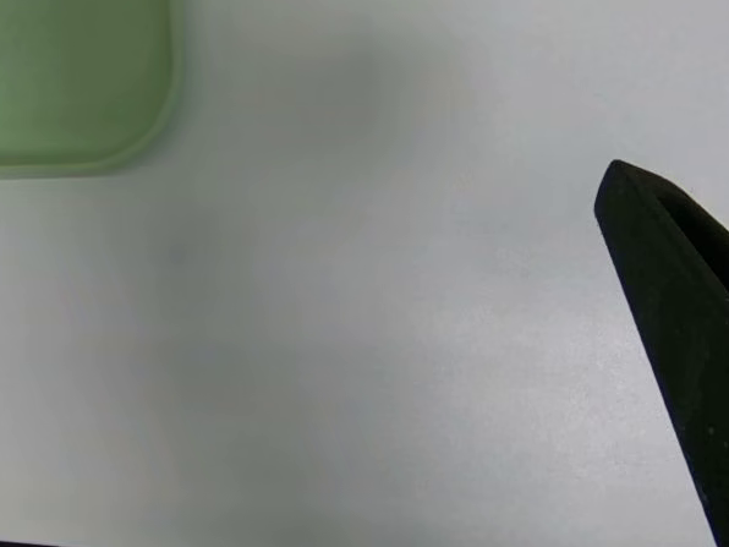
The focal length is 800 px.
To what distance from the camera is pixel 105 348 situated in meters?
0.275

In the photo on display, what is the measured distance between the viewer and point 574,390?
271 mm

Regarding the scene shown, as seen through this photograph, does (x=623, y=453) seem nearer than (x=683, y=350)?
No

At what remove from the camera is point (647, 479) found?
10.85 inches

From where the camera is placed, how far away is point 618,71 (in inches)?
9.87

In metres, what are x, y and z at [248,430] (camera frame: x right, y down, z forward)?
(-0.041, 0.055, 0.279)

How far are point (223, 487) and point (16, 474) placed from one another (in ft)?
0.263

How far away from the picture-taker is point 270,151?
259 mm

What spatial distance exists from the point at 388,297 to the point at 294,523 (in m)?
0.088

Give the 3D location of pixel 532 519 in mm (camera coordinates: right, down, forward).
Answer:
(53, 80, 280)

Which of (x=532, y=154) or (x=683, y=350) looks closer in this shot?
(x=683, y=350)

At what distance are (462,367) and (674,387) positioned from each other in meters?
0.166

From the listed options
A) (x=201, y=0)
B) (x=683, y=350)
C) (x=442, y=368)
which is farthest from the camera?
(x=442, y=368)

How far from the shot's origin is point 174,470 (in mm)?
283

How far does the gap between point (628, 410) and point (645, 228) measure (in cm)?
17.1

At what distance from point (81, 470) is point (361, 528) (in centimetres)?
10.3

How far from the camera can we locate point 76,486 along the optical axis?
0.287 meters

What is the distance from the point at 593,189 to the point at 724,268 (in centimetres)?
15.9

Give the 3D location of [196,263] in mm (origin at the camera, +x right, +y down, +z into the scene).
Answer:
(-58, -3, 268)

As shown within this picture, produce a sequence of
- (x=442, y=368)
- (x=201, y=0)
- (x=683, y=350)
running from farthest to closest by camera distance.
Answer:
(x=442, y=368) > (x=201, y=0) > (x=683, y=350)

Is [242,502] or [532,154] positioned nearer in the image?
[532,154]

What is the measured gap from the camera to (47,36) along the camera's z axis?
253mm

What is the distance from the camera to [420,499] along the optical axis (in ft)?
0.922
